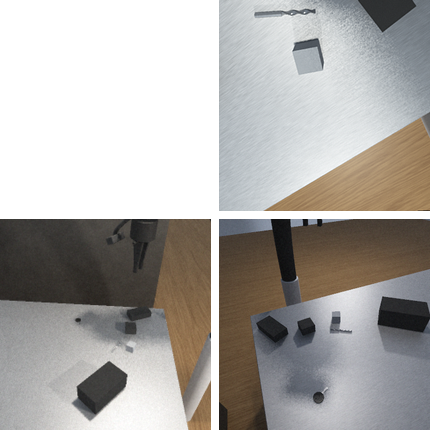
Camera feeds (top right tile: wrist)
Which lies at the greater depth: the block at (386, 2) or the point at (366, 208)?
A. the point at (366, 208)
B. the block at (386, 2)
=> A
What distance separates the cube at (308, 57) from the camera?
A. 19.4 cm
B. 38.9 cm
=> B
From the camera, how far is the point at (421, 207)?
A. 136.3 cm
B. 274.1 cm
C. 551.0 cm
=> A
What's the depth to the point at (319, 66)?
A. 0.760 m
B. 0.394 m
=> B
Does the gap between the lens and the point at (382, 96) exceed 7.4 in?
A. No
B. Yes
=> B
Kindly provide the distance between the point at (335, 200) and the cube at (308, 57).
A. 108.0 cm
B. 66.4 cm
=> A
